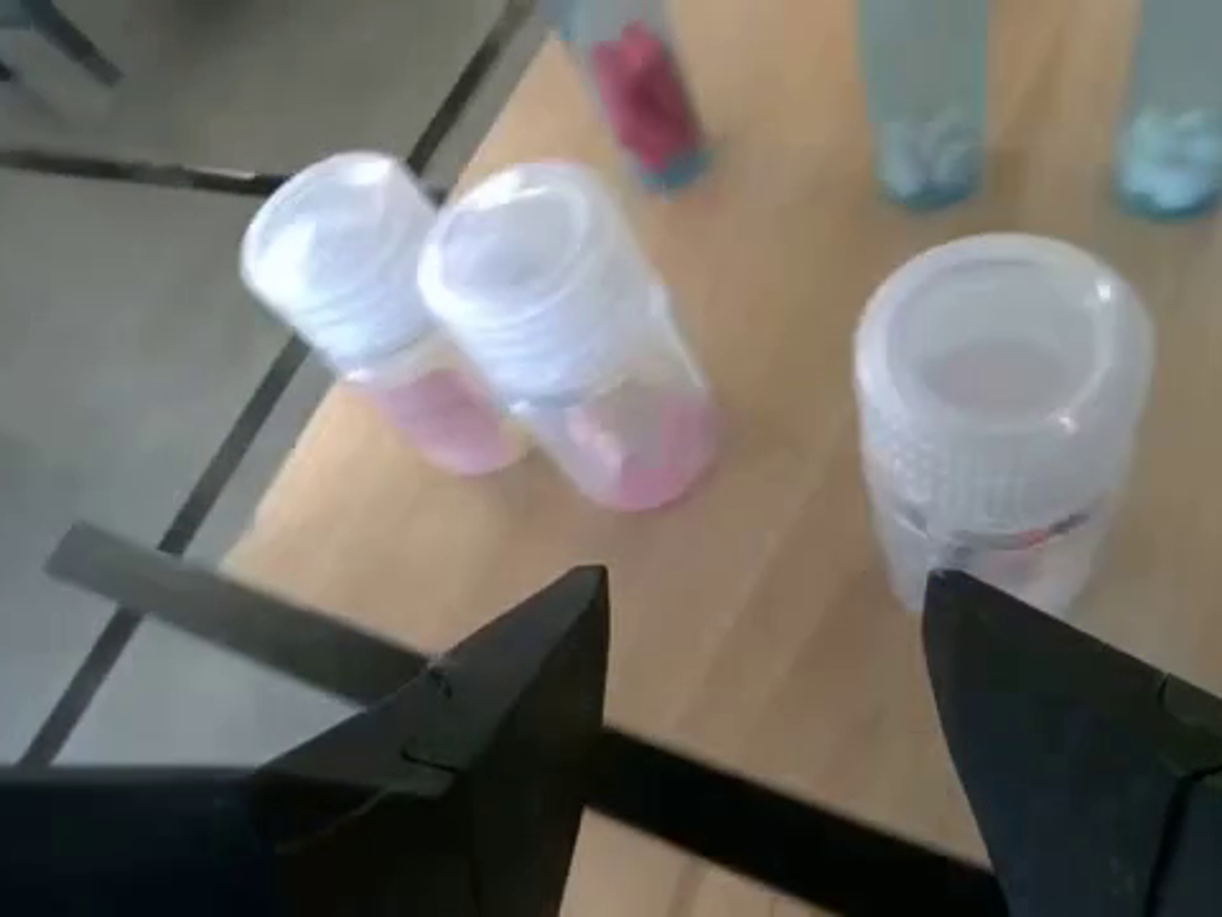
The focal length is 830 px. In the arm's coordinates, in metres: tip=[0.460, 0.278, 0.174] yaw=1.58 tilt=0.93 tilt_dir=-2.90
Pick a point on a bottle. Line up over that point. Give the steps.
Bottle: pixel (546, 296)
Where the gripper would land: (829, 680)
Error right in the image ≈ -0.027 m
Error up in the image ≈ 0.039 m
Image right, in the arm's axes = (cos(yaw), sin(yaw)) = (cos(1.58), sin(1.58)) = (-0.009, 1.000)
Image up, in the arm's axes = (-sin(yaw), cos(yaw)) = (-1.000, -0.009)
Move = error right × image right + error up × image up = -0.027 × (-0.009, 1.000) + 0.039 × (-1.000, -0.009) = (-0.039, -0.027) m
Goal = tip + move = (0.460, 0.278) + (-0.039, -0.027) = (0.421, 0.251) m
Length of the move = √((-0.039)² + (-0.027)²) = 0.047 m
Lined up already (within 0.02 m)? 0.047 ≥ 0.02, so no
